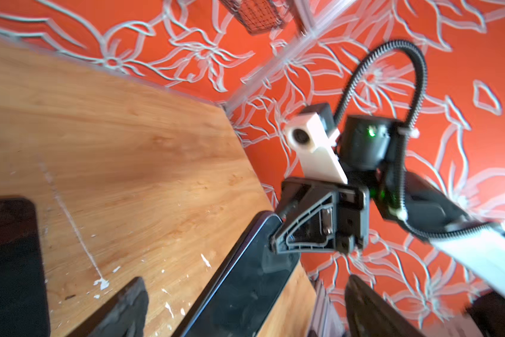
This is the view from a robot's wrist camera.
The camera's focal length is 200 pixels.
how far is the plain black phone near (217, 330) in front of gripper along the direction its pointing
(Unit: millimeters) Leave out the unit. 27
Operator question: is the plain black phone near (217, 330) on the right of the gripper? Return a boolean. false
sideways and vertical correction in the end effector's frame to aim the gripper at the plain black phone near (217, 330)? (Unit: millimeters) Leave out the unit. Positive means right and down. [-19, 86]
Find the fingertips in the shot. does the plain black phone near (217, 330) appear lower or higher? lower
